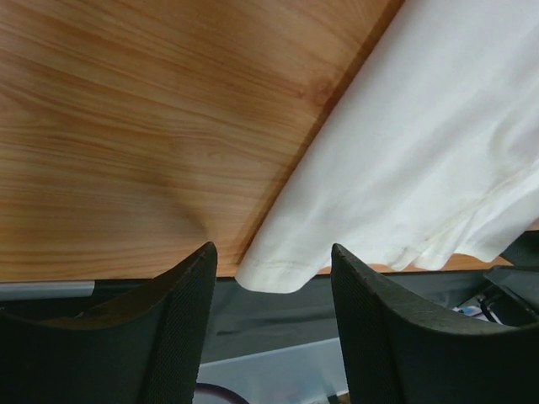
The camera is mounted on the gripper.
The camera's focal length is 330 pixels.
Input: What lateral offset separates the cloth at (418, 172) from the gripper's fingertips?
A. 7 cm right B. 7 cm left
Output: A
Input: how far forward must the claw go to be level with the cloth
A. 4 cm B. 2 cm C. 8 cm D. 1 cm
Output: A
